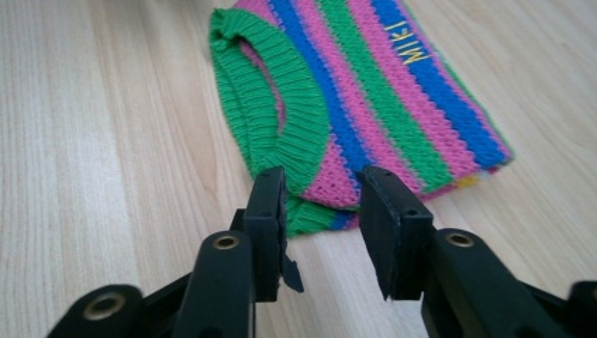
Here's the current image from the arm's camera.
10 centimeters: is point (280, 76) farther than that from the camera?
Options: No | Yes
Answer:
Yes
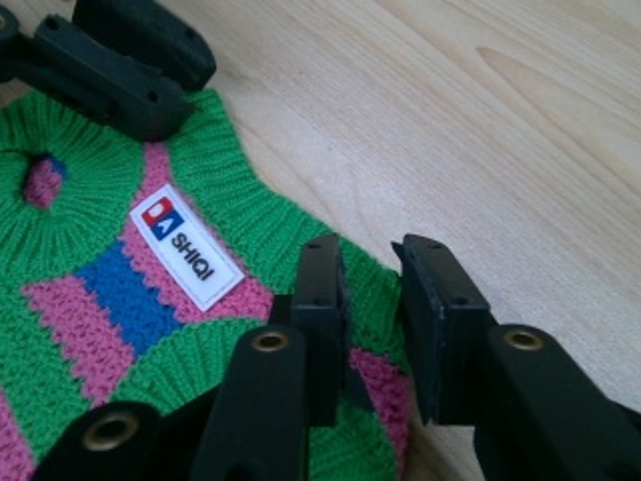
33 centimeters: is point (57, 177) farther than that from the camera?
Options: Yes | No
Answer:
No
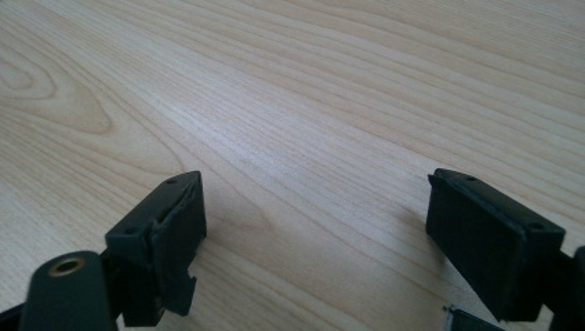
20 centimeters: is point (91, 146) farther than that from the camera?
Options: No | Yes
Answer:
No
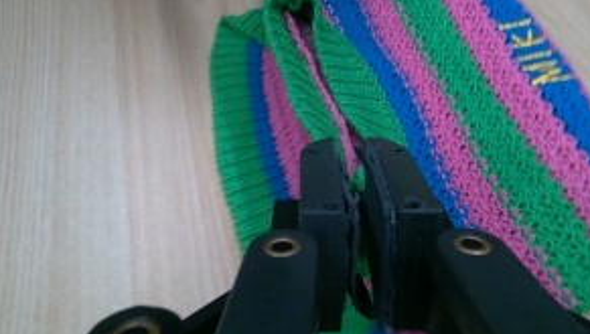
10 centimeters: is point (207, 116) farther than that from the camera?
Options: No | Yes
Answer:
Yes
